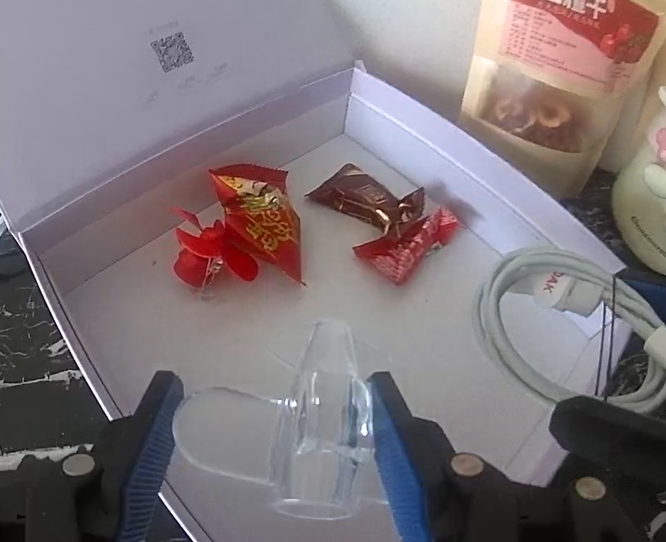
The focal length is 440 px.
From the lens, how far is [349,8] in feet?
0.84

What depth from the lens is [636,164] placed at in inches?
9.87

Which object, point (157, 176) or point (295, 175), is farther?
point (295, 175)

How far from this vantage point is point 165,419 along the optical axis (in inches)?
3.80

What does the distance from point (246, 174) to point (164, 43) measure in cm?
8.4

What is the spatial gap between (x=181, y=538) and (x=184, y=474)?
0.098 ft

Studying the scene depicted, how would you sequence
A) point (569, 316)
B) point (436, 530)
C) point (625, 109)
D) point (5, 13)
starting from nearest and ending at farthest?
1. point (436, 530)
2. point (5, 13)
3. point (569, 316)
4. point (625, 109)

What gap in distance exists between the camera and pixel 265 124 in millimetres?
238

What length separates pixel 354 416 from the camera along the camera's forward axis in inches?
4.44

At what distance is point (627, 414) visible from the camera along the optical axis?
0.09 m

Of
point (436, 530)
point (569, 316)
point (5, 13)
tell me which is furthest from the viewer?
point (569, 316)

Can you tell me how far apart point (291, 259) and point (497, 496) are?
0.17 metres

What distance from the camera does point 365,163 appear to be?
285mm

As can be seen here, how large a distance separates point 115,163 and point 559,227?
0.23m

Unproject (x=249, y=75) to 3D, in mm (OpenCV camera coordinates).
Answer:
(-43, -106, 218)

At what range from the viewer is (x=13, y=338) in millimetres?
189

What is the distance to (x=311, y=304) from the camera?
221mm

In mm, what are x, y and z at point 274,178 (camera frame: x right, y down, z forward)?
(-32, -52, 238)

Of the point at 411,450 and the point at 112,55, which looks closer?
the point at 411,450

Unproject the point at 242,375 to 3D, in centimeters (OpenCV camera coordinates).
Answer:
(-4.1, 4.9, 19.5)

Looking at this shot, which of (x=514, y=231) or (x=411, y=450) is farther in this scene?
(x=514, y=231)

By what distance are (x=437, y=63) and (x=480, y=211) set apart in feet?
0.36

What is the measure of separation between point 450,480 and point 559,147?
241mm
